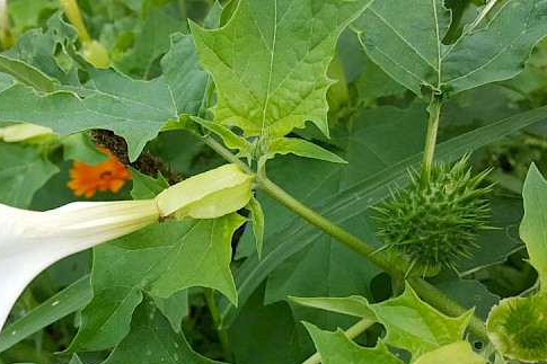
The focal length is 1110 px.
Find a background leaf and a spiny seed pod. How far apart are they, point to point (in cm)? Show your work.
Background leaf: pixel (94, 92), depth ≈ 31.6 cm
Spiny seed pod: pixel (435, 215), depth ≈ 29.2 cm
Difference in the image plane ≈ 9.9 cm
Depth difference = 31.6 − 29.2 = 2.4 cm
Distance = √(difference in the image plane² + depth difference²) = √(9.9² + 2.4²) = 10.2 cm
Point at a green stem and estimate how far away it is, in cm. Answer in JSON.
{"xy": [372, 256], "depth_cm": 30.1}
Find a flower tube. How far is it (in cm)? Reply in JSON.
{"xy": [63, 236], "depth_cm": 27.9}
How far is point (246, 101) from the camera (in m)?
0.29
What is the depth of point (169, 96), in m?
0.31
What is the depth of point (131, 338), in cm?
30.3
